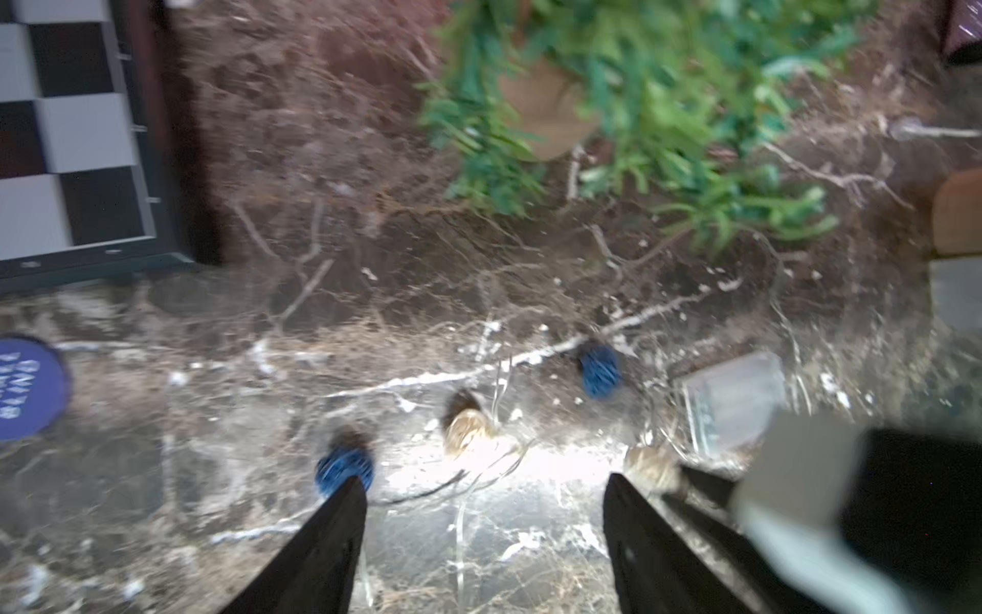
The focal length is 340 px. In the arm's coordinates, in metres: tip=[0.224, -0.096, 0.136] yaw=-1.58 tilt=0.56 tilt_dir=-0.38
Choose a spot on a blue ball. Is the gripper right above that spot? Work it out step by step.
Blue ball: at (340, 464)
Where the gripper would land: (438, 392)
Gap right in the image ≈ -0.057 m
Gap up in the image ≈ -0.036 m
Image right, in the arm's axes = (cos(yaw), sin(yaw)) = (cos(-1.58), sin(-1.58)) = (-0.009, -1.000)
Image up, in the arm's axes = (-sin(yaw), cos(yaw)) = (1.000, -0.009)
Move = gap right × image right + gap up × image up = -0.057 × (-0.009, -1.000) + (-0.036) × (1.000, -0.009) = (-0.035, 0.057) m
New position = tip + move = (0.224, -0.096) + (-0.035, 0.057) = (0.189, -0.039) m
Length of the move = √((-0.035)² + 0.057²) = 0.067 m
Lined up (within 0.02 m)? 0.067 ≥ 0.02, so no
